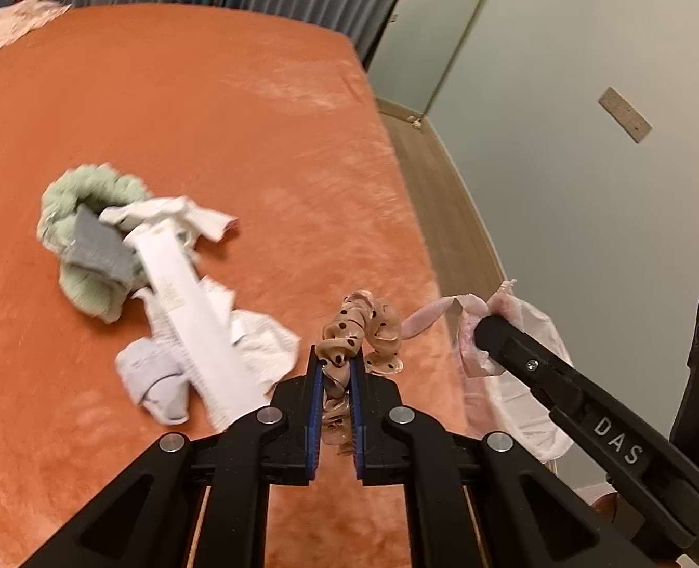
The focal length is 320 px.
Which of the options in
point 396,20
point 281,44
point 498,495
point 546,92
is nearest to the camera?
point 498,495

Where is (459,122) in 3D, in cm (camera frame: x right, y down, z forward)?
(64.9, -92.6, 160.7)

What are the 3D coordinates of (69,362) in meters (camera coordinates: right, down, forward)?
(-0.268, 0.081, 0.213)

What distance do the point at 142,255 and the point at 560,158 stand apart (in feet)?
4.50

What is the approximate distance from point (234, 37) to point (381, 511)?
45.12 inches

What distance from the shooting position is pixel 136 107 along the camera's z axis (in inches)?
16.48

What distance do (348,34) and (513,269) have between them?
5.139ft

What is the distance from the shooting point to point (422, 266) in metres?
0.47

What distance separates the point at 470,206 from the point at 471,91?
70.7 cm

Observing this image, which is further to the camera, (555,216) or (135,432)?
(555,216)

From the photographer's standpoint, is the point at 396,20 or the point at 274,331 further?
the point at 396,20

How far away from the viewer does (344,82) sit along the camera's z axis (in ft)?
2.42

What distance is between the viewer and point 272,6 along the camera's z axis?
1.24m

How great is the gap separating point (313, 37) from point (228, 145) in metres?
0.83

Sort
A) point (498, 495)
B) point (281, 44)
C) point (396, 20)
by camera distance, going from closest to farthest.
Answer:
point (498, 495), point (281, 44), point (396, 20)

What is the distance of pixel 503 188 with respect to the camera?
131.3 cm

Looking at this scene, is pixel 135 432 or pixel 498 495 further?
pixel 135 432

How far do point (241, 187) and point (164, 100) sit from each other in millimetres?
289

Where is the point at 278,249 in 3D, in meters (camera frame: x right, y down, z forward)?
(-0.086, -0.042, 0.381)

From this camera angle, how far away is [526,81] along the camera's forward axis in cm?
112.1

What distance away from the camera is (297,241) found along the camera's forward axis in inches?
15.69

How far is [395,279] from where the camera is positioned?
426 millimetres

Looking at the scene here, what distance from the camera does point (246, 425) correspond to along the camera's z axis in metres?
0.07
